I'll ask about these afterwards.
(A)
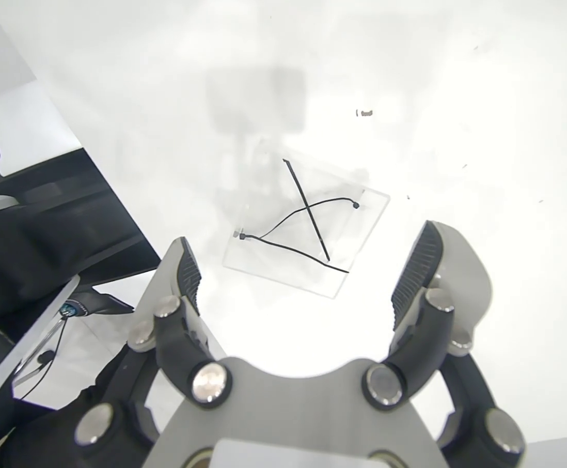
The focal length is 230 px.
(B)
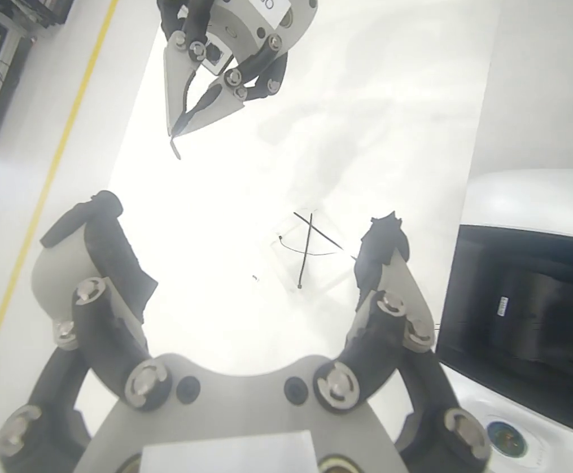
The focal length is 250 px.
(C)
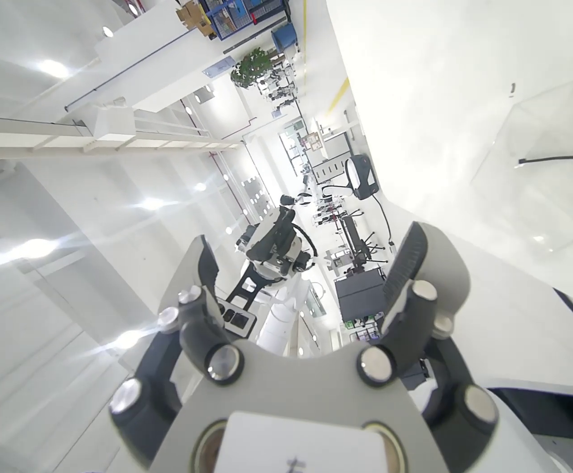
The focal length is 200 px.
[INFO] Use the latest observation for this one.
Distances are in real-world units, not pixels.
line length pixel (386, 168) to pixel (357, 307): 183 in.
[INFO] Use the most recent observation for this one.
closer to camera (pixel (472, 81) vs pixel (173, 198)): Pixel (472, 81).
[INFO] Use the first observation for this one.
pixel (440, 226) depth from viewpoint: 3 in.
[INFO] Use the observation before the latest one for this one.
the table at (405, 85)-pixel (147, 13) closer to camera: The table at (405, 85).
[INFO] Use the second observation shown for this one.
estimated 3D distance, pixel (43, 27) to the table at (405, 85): 133 in.
